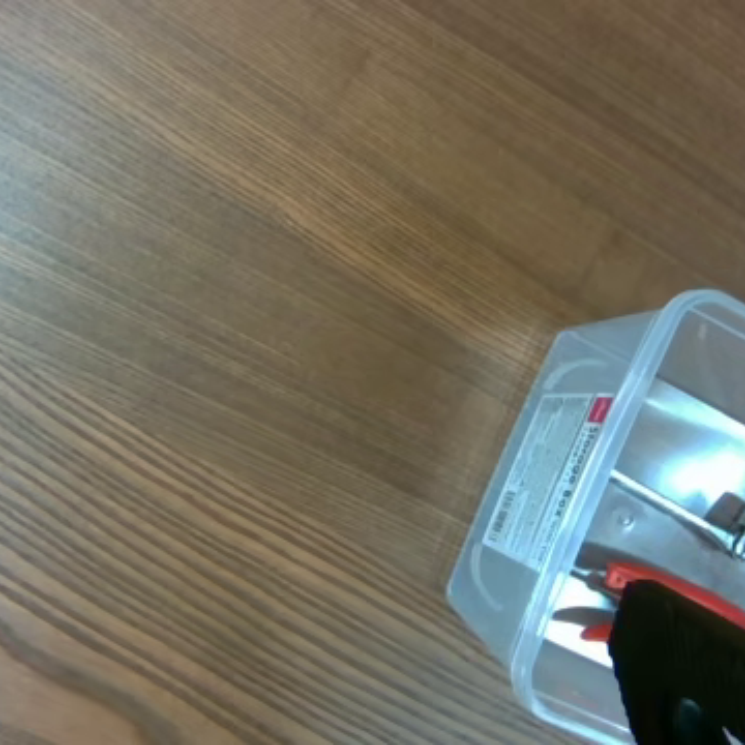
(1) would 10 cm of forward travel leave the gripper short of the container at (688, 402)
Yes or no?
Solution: Yes
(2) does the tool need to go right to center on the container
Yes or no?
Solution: Yes
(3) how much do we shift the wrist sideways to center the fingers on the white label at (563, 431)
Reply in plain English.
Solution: Taken left-right from the claw, the white label is located 11.8 cm to the right.
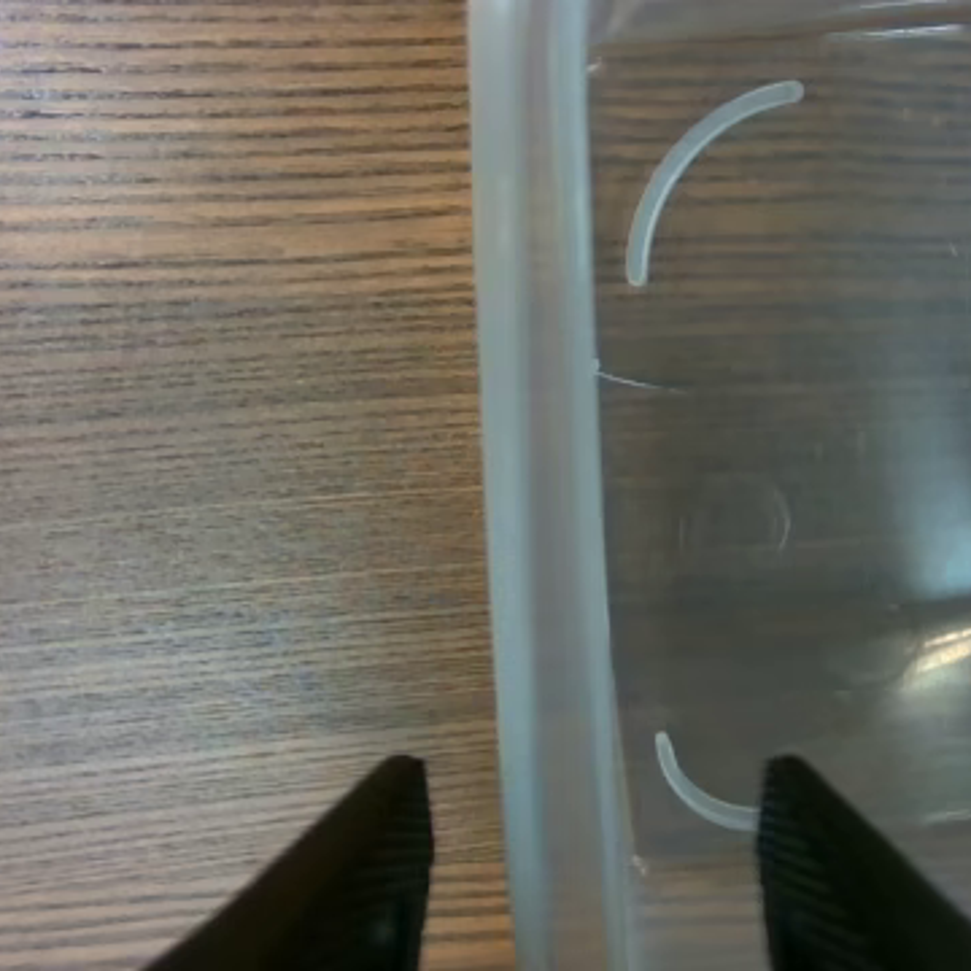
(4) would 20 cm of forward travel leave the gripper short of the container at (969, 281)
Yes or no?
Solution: No
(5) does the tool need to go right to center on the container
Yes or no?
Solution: Yes
